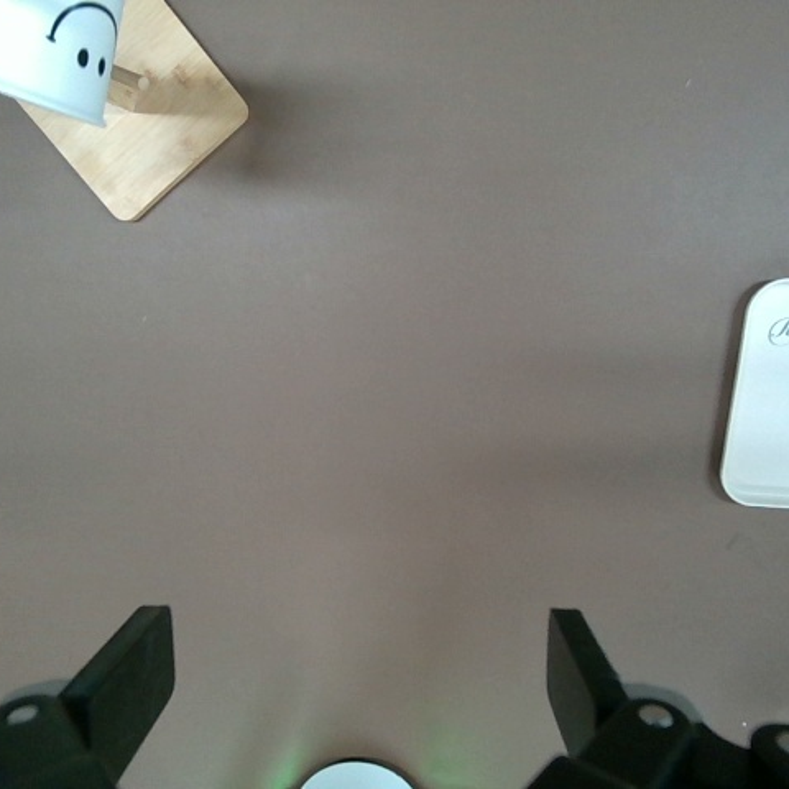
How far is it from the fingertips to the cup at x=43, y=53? My estimate: 328 mm.
